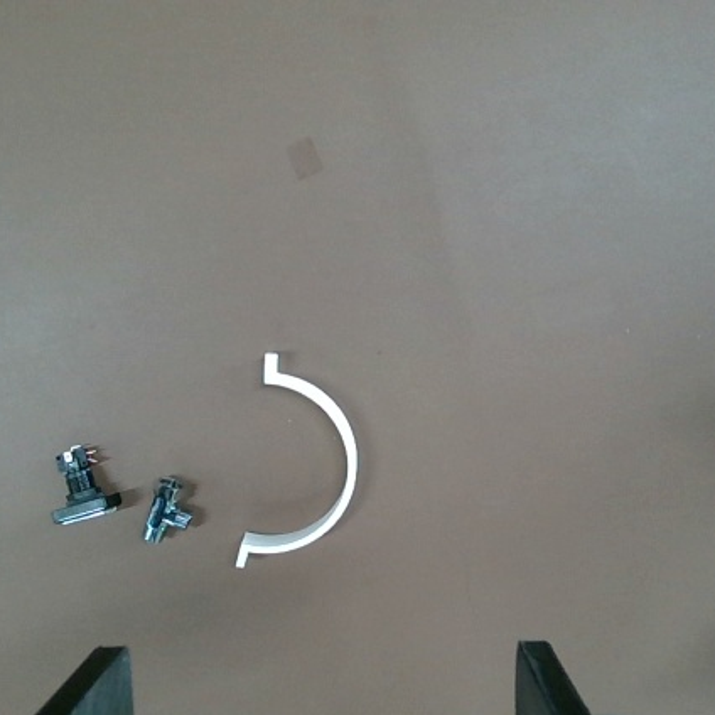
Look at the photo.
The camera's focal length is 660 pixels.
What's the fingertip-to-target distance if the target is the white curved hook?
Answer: 44.7 cm in a straight line.
